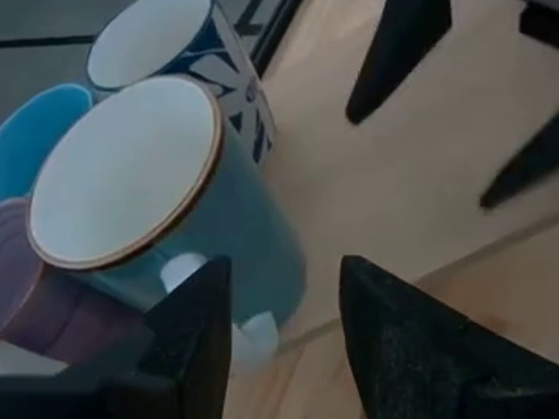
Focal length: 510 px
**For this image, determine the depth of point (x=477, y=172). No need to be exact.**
about 27 cm

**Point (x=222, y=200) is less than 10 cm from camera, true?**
no

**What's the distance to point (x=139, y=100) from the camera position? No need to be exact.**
about 22 cm

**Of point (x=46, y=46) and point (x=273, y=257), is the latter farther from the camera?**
no

